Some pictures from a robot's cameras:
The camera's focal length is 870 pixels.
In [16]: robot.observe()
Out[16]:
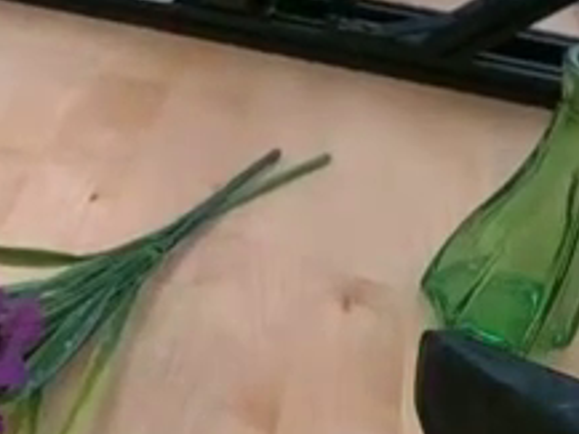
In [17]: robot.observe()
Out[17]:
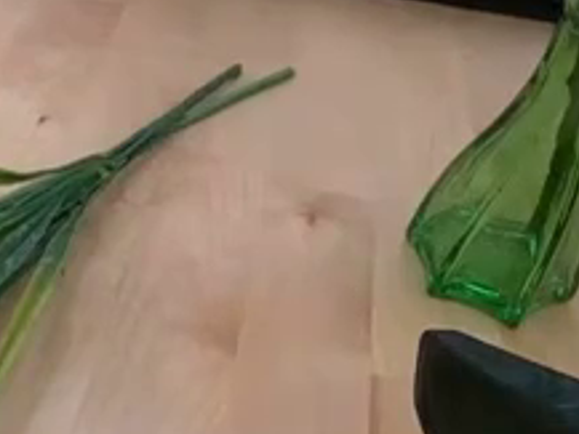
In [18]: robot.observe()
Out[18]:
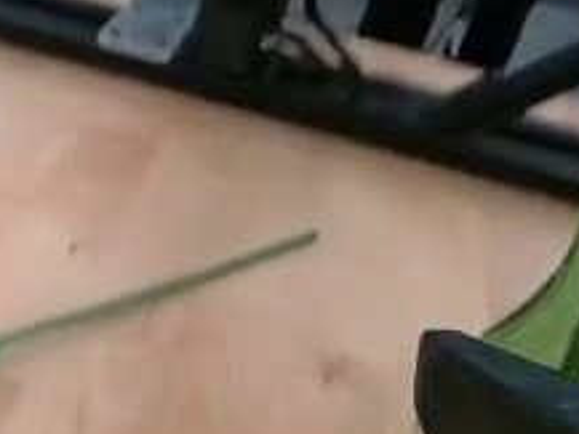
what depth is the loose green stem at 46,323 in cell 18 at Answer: 0.355 m.
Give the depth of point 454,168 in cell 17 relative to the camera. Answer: 0.351 m.
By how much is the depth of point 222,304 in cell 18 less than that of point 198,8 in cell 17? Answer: 0.093 m.
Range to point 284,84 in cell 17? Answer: 0.449 m.
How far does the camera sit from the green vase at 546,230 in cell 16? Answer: 0.355 m.
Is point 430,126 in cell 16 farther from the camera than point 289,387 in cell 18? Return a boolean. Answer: True
